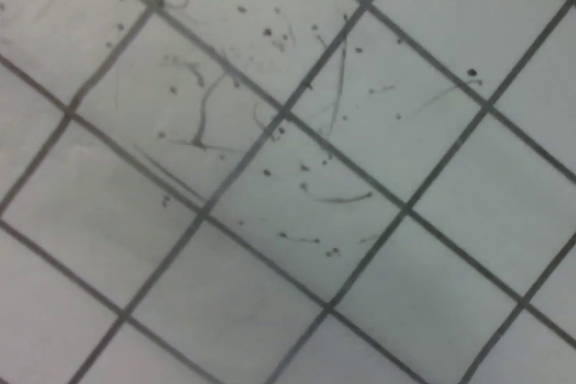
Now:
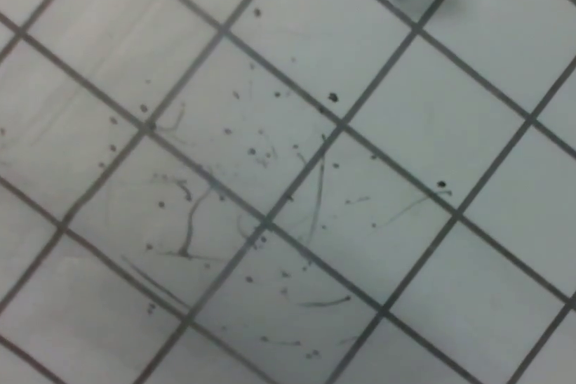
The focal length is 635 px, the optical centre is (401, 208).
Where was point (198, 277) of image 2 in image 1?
[213, 168]
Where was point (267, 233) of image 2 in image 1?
[285, 123]
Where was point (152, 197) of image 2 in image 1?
[163, 82]
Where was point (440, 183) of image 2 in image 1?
[471, 71]
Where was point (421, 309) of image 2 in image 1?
[446, 208]
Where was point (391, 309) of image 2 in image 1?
[415, 207]
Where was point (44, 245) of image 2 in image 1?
[52, 131]
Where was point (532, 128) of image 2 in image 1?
[573, 10]
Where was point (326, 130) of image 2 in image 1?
[348, 9]
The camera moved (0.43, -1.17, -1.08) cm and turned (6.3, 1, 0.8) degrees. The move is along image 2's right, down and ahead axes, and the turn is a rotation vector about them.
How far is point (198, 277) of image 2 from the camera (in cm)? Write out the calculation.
In image 1: (213, 168)
Lens distortion: small
Without the rotation = (213, 168) rotated by (-6.3, -1, -0.8) degrees = (201, 241)
Parallax in y = 241 − 277 = -36 px
Pixels from centre = 241 − 208 = 33 px
Depth = (focal length × move down − pixels from centre × move ahead) ÷ parallax = (635 × (-1.17) − 33 × (-1.08)) ÷ (-36) = (-742.95 − (-35.64)) ÷ (-36) = -707.31 ÷ (-36) = 19.6 cm
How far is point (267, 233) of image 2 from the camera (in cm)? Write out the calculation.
In image 1: (285, 123)
Lens distortion: small
Without the rotation = (285, 123) rotated by (-6.3, -1, -0.8) degrees = (274, 195)
Parallax in y = 195 − 233 = -38 px
Pixels from centre = 195 − 208 = -13 px
Depth = (focal length × move down − pixels from centre × move ahead) ÷ parallax = (635 × (-1.17) − (-13) × (-1.08)) ÷ (-38) = (-742.95 − 14.04) ÷ (-38) = -756.99 ÷ (-38) = 19.9 cm
